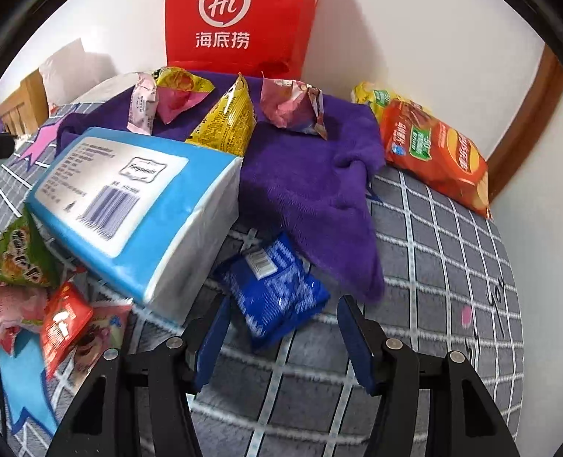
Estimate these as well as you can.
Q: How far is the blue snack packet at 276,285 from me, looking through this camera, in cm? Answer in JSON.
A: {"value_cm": 11.9}
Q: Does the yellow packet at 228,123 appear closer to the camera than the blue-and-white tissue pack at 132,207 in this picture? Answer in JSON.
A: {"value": false}
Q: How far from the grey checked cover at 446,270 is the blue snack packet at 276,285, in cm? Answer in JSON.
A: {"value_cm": 16.0}
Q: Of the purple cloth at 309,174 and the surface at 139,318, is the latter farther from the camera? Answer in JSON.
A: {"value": false}
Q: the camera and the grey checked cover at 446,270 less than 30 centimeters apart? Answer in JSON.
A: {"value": true}
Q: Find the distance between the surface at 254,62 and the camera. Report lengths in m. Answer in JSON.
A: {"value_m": 0.264}
